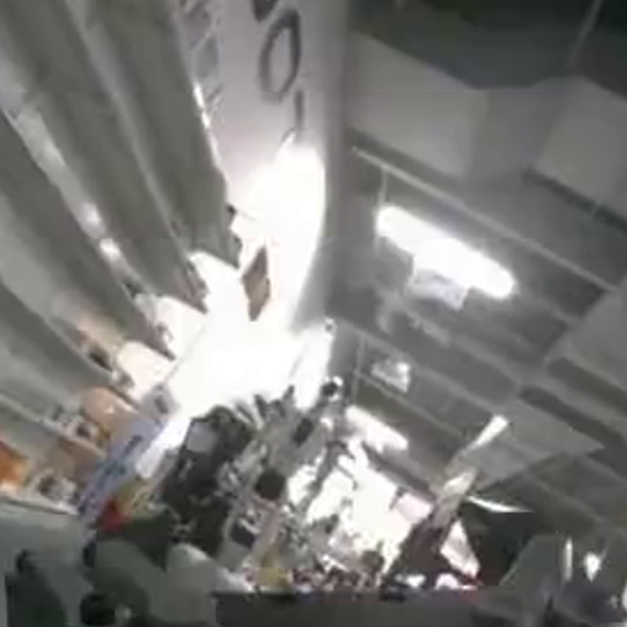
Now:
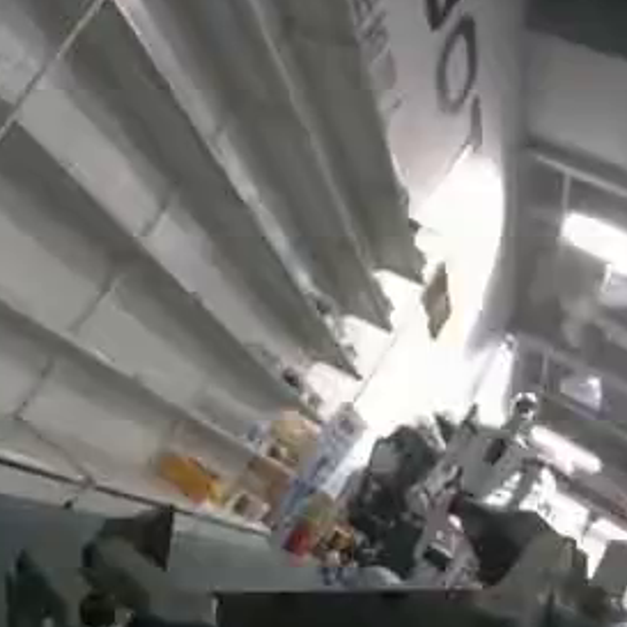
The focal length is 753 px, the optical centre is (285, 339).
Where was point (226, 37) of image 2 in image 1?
[30, 5]
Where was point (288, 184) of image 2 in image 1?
[99, 162]
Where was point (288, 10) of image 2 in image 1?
out of view
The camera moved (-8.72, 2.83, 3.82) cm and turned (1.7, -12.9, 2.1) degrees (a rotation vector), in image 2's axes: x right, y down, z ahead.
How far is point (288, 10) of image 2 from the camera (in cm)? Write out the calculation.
In image 1: out of view, so can't triangulate
Depth by eye ≈ 240.8 cm
